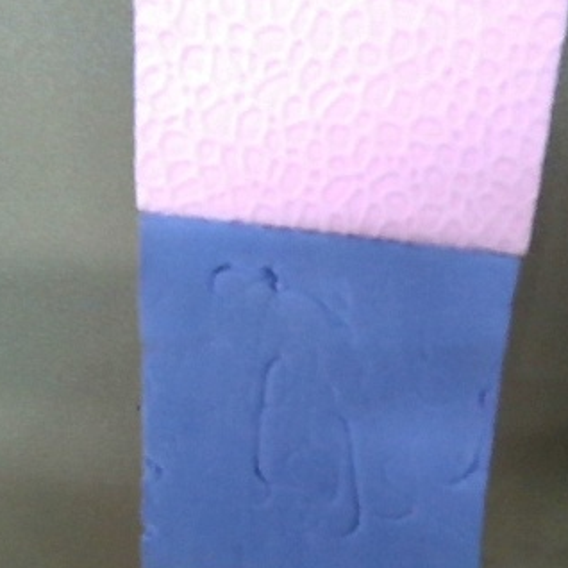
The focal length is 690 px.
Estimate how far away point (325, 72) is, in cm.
10.8
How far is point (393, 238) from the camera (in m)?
0.113
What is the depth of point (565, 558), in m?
0.186
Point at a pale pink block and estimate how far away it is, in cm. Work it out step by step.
Pixel: (365, 95)
Edge pixels: (136, 103), (551, 103)
Size in pixels = 551 - 136 = 415 px
True size ≈ 6.5 cm
Distance = focal length * true size / size in pixels = 690 * 6.5 / 415 = 10.8 cm
